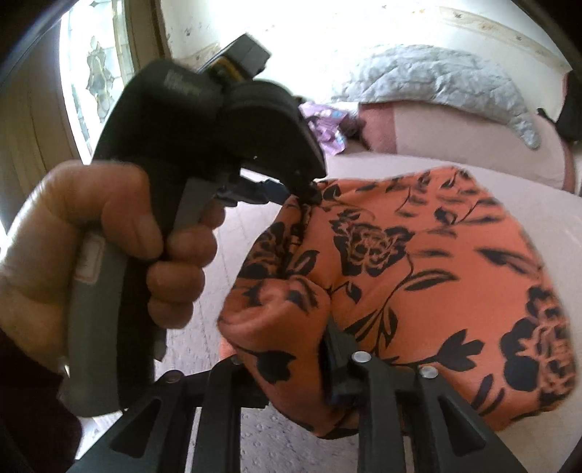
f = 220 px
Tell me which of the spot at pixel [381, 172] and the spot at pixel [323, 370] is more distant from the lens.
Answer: Of the spot at pixel [381, 172] and the spot at pixel [323, 370], the more distant from the viewpoint is the spot at pixel [381, 172].
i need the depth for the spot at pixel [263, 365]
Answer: Relative to the camera, the spot at pixel [263, 365] sits at a depth of 6.5 cm.
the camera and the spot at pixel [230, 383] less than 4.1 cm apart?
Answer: no
